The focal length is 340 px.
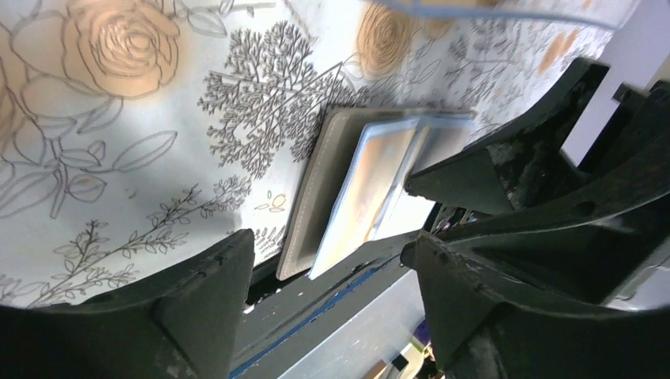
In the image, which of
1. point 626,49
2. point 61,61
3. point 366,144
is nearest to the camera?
point 61,61

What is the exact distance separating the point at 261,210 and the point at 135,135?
0.067 m

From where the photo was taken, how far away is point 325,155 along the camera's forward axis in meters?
0.162

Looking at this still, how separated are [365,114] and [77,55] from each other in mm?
115

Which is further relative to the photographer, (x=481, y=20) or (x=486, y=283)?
(x=481, y=20)

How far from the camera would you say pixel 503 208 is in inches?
8.62

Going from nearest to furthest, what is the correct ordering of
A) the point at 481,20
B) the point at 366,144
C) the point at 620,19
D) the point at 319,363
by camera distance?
the point at 366,144, the point at 481,20, the point at 319,363, the point at 620,19

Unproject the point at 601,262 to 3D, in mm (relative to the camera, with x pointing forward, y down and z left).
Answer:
(136, 28, -107)

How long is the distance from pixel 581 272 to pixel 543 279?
0.049 ft

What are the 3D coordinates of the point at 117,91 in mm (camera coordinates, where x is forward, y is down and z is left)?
(90, -27, 58)

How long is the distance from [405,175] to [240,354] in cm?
15.8

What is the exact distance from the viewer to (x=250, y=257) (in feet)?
0.461

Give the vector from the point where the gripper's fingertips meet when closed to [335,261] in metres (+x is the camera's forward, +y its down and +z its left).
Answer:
(0.067, 0.025, -0.001)

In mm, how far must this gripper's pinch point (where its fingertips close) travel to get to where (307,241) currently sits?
48

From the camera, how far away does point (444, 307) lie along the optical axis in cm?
10.5

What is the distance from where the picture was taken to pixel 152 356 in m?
0.068

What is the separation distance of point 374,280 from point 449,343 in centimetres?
21.7

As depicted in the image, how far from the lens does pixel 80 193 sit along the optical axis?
3.82 inches

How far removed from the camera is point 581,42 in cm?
37.7

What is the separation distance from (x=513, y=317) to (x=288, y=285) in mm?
166

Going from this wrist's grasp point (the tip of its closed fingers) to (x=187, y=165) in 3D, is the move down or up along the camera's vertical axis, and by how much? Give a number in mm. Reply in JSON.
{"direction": "up", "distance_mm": 28}

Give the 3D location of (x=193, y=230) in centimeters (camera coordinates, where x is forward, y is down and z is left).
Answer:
(13.5, 1.5, 5.7)

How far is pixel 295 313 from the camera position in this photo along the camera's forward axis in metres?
0.241

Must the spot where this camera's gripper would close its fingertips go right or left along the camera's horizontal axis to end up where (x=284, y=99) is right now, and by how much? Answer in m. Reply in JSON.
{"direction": "left", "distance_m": 0.018}

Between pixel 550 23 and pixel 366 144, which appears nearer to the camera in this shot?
pixel 366 144

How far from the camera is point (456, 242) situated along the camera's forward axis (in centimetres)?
15.2
